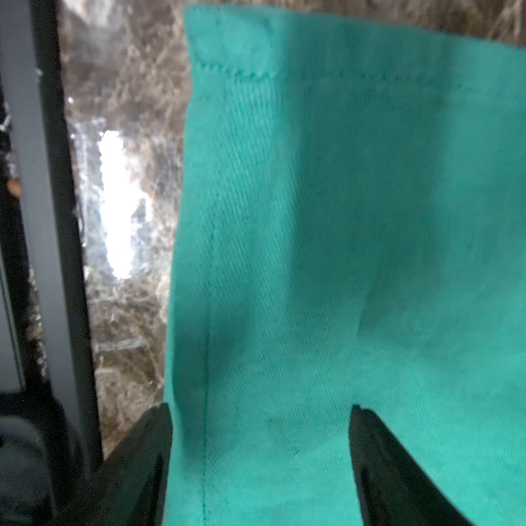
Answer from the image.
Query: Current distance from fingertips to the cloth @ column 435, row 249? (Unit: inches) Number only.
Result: 3.3
